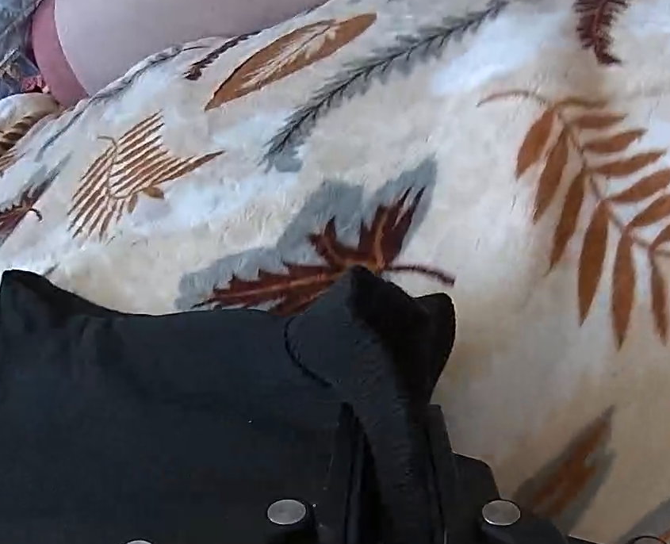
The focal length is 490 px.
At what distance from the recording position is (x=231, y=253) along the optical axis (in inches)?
10.58

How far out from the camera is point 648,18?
0.287 m

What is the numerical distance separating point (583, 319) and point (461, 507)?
0.120 meters

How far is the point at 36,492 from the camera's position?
197 millimetres

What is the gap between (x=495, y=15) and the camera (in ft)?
1.067

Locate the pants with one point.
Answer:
(384,345)

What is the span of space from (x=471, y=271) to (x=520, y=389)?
5.4 cm

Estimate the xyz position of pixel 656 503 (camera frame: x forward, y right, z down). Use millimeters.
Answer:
(117, 100, 74)

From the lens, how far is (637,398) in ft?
0.464

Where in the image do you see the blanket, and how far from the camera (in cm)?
(631, 218), 19.0 cm

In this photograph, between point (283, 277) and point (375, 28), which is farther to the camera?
point (375, 28)

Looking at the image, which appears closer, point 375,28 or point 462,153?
point 462,153

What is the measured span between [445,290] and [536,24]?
0.742ft

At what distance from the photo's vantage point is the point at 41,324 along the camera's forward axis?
0.903 feet

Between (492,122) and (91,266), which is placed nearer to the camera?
(492,122)

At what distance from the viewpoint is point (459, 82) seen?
0.917ft

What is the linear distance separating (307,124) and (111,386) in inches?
8.28

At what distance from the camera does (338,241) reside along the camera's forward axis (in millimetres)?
244

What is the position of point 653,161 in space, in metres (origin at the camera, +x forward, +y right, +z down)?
(0.207, 0.161, -0.059)
